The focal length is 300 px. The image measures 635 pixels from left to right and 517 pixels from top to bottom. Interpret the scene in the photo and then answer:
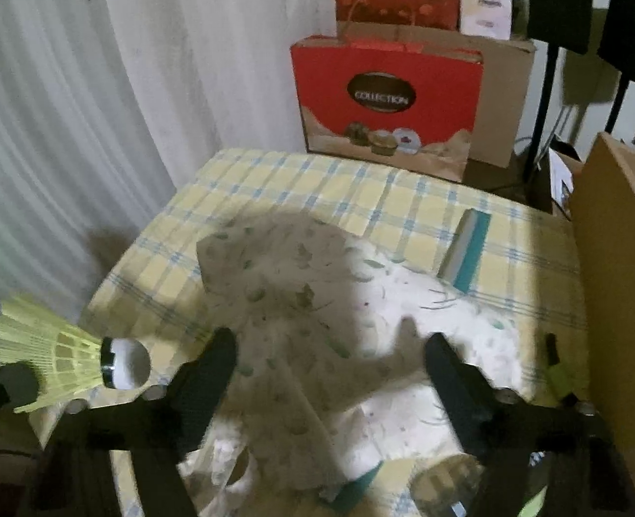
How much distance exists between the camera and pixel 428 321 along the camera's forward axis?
0.444ft

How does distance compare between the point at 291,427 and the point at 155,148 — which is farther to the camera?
the point at 155,148

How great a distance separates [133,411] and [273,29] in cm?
42.3

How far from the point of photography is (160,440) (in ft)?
0.187

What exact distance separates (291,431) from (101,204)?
395 millimetres

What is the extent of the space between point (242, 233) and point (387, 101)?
41.3cm

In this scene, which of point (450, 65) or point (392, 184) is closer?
point (392, 184)

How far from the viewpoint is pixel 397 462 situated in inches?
5.23

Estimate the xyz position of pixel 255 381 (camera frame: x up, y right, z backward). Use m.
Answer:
(-0.061, -0.031, -0.138)

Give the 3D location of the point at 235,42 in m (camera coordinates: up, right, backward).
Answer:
(0.272, -0.108, -0.302)

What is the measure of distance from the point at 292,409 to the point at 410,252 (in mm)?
140

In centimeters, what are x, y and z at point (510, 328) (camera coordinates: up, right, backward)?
(-3.9, 10.5, -13.7)

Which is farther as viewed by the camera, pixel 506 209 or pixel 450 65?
pixel 450 65

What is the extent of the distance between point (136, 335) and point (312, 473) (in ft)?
0.547

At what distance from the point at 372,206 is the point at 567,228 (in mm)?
188

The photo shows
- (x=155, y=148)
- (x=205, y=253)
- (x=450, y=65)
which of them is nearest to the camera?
(x=205, y=253)

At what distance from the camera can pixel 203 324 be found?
0.201 m

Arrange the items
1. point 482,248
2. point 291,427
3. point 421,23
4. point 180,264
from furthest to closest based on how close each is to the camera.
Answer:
point 421,23 → point 180,264 → point 482,248 → point 291,427

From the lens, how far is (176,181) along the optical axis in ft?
1.071

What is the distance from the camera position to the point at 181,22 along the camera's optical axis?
0.237 metres

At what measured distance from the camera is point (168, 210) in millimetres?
290

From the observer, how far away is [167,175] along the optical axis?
0.329 meters

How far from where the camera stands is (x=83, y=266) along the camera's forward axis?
375 mm
